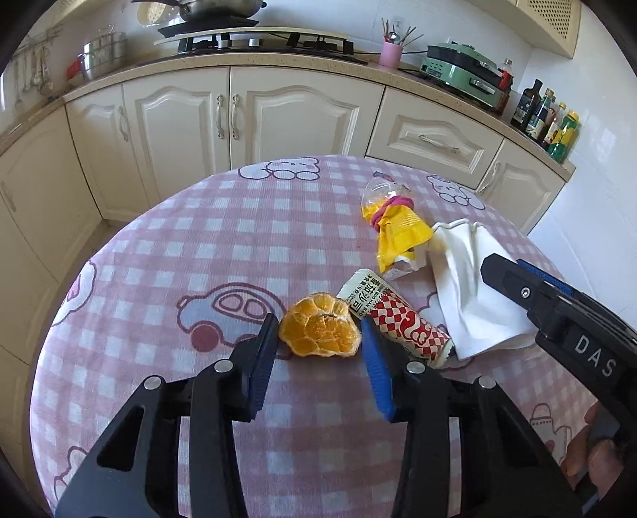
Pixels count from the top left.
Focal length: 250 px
Operator: Estimate depth: pixel (385, 116). (in cm) Digits only.
Robot: 56.5
Operator: How far from the camera would you say pixel (196, 344) is? (in cm) Digits only.
Robot: 11.4
Operator: Pixel (180, 146) is it farther from camera than pixel (237, 446)?
Robot: Yes.
Operator: i need the depth for pixel (160, 89)
(in cm) Digits only.
Robot: 49.3
Operator: How far are pixel (198, 116) and pixel (385, 116) from each other? (in cm) Digits only.
Robot: 54.0
Operator: Pick the farther one: pixel (198, 116) or pixel (466, 408).
Robot: pixel (198, 116)
